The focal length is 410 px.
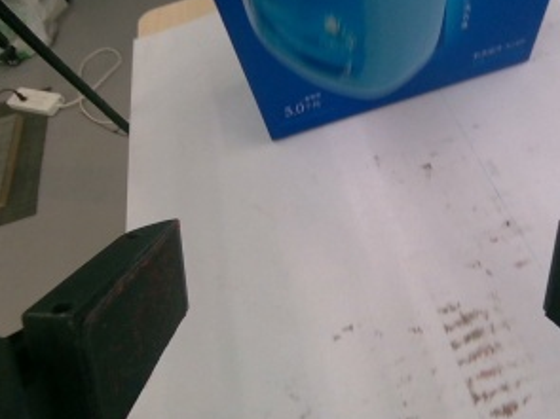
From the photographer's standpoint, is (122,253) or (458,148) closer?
(122,253)

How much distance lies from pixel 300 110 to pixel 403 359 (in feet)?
0.701

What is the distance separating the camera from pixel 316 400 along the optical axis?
25.9 centimetres

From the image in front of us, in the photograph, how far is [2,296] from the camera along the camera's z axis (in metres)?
1.228

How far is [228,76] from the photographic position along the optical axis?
442 mm

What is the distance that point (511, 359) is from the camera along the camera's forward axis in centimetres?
24.0

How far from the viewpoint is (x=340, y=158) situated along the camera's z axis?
1.149ft

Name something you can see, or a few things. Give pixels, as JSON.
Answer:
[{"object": "bottle", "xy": [352, 36]}, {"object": "box", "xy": [380, 76]}]

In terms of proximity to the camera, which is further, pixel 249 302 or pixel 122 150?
pixel 122 150

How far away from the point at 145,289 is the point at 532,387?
24.8cm

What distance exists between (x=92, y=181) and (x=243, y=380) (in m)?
1.253

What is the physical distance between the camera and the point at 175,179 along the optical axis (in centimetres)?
38.6

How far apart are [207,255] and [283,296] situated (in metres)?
0.074

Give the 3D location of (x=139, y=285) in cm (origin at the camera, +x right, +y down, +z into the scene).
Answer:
(-2.5, 1.4, 7.7)

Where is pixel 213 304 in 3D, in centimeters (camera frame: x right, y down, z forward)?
(-4.8, 7.0, 31.2)

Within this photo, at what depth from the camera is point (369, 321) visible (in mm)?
275

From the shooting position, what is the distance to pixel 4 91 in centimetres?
172.5

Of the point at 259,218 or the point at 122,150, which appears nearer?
the point at 259,218
